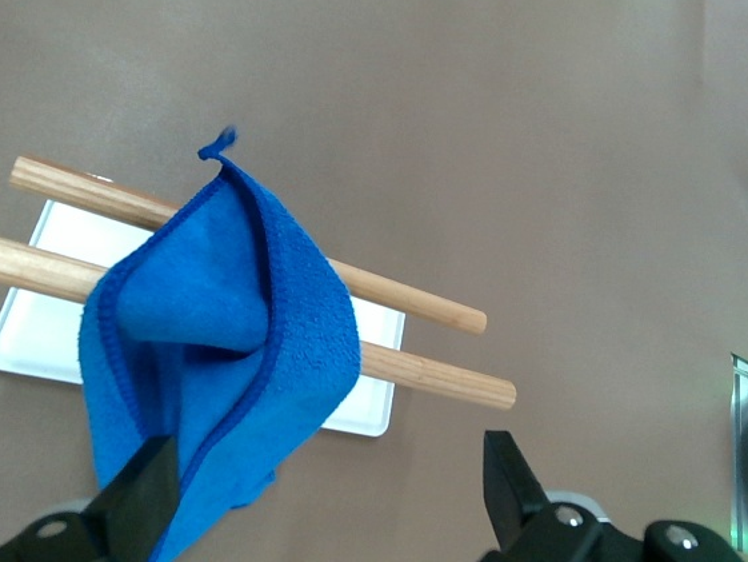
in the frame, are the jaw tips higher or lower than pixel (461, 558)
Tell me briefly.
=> The jaw tips are higher in the frame.
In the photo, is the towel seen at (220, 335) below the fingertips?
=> No.
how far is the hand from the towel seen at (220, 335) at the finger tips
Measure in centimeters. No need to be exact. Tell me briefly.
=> It measures 6 centimeters.
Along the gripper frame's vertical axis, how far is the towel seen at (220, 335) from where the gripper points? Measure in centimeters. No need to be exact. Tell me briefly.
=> Go 3 centimeters up.
